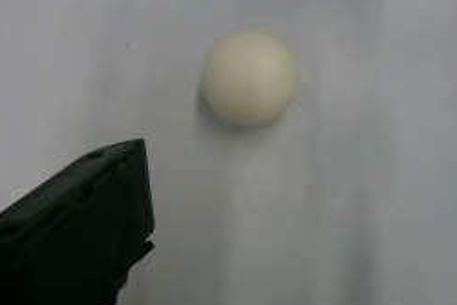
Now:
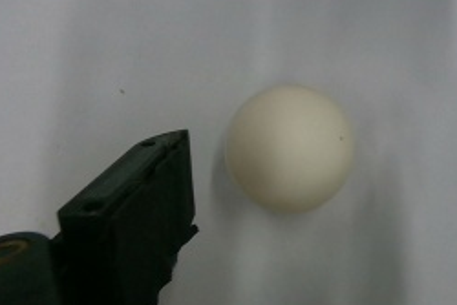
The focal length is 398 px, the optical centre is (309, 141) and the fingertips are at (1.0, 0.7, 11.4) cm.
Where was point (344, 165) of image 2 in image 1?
[288, 83]
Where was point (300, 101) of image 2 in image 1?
[255, 39]
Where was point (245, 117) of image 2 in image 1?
[215, 52]
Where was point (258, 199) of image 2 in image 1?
[228, 118]
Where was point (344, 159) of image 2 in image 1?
[288, 79]
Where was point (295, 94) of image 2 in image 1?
[252, 34]
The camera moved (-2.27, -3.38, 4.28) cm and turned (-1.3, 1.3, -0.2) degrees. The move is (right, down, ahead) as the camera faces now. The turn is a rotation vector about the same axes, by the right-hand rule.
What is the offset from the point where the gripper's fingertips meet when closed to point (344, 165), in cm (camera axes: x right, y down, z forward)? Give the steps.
Match in image 1: (288, 83)
Lens distortion: small
Without the rotation = (288, 83) rotated by (1.3, -1.3, 0.2) degrees = (279, 74)
Shift in y = 74 - 165 = -91 px
Pixels from centre = 74 - 141 = -67 px
Depth = (focal length × move down - pixels from centre × move ahead) / shift = (398 × (-3.38) - (-67) × 4.28) / (-91) = (-1345.24 - (-286.76)) / (-91) = -1058.48 / (-91) = 11.6 cm
Right of the camera = (x - centre x) × depth / focal length = (344 - 309) × 11.6 / 398 = 1.0 cm
Down from the camera = (y - centre y) × depth / focal length = (165 - 141) × 11.6 / 398 = 0.7 cm
Offset = (right, down, depth) - fingertips = (1.0, 0.7, 11.6) - (1.0, 0.7, 11.4) = (0.0, 0.0, 0.2) cm
Would the fingertips close on that exact spot? yes
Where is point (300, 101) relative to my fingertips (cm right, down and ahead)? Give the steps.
Match in image 1: (255, 39)
Lens distortion: small
Without the rotation = (255, 39) rotated by (1.3, -1.3, 0.2) degrees = (246, 29)
Shift in y = 29 - 101 = -72 px
Pixels from centre = 29 - 141 = -112 px
Depth = (focal length × move down - pixels from centre × move ahead) / shift = (398 × (-3.38) - (-112) × 4.28) / (-72) = (-1345.24 - (-479.36)) / (-72) = -865.88 / (-72) = 12.0 cm
Right of the camera = (x - centre x) × depth / focal length = (300 - 309) × 12.0 / 398 = -0.3 cm
Down from the camera = (y - centre y) × depth / focal length = (101 - 141) × 12.0 / 398 = -1.2 cm
Offset = (right, down, depth) - fingertips = (-0.3, -1.2, 12.0) - (1.0, 0.7, 11.4) = (-1.3, -1.9, 0.6) cm
Would the fingertips close on that exact spot? maybe
